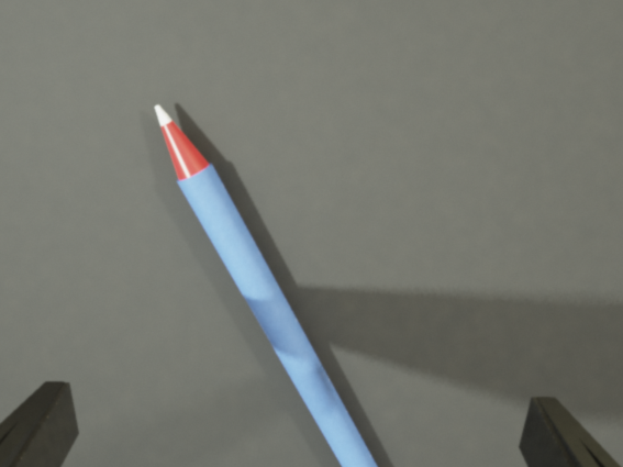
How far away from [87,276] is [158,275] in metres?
0.018

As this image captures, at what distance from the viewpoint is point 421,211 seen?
0.121 m

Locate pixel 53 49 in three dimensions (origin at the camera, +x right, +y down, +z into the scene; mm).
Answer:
(-53, -38, 112)

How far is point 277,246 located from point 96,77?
53 millimetres

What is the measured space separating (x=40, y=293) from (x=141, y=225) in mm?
34

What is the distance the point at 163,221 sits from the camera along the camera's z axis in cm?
12.5

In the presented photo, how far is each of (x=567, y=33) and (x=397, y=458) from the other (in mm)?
114

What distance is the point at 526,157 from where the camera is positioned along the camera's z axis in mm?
115

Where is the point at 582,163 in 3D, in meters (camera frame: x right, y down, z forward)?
(0.058, -0.015, 0.115)

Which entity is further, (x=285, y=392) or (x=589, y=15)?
(x=285, y=392)

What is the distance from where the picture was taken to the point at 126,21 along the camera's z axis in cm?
10.9

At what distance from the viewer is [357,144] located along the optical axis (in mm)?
116

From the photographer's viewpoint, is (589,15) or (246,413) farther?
(246,413)

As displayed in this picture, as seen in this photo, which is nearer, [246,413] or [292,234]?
[292,234]

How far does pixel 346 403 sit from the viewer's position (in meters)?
0.143

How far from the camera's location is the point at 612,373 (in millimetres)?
135

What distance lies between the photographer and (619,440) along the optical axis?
5.64 inches
